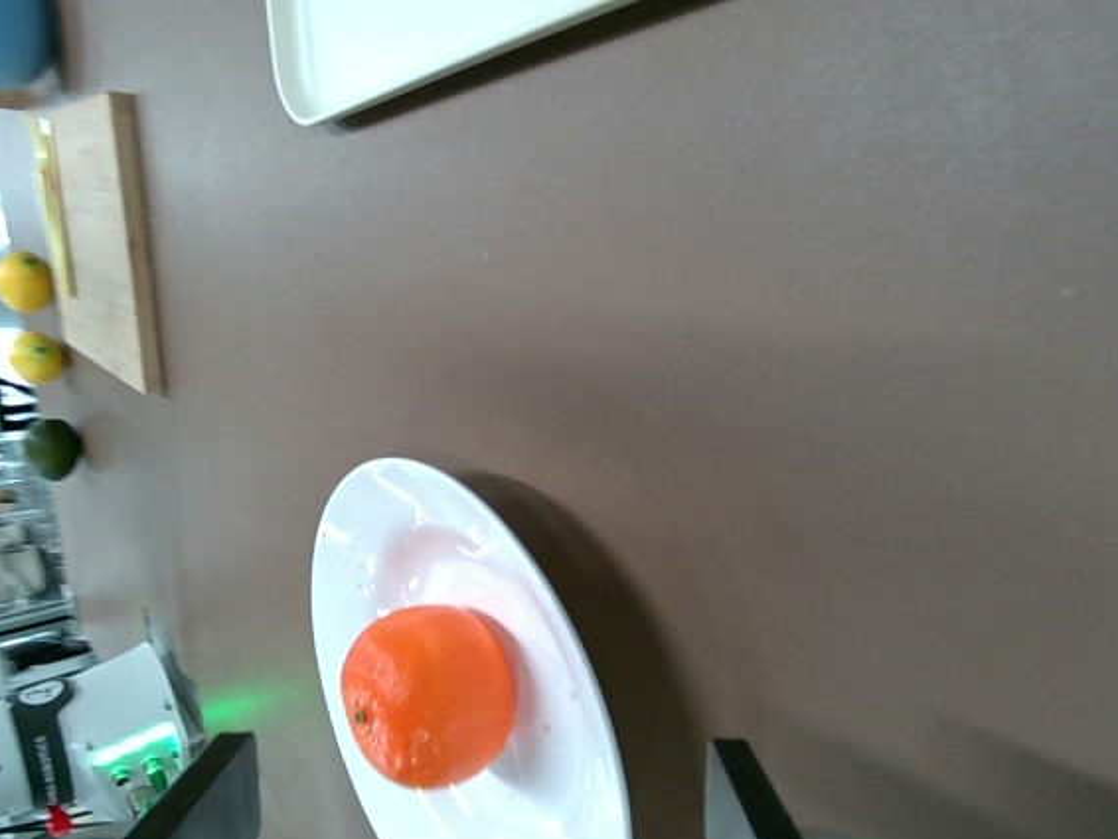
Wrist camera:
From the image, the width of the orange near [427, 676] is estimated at 2.7 inches.
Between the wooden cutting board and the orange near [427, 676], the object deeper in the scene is the wooden cutting board.
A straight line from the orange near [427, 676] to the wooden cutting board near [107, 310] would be 23.5 inches long.
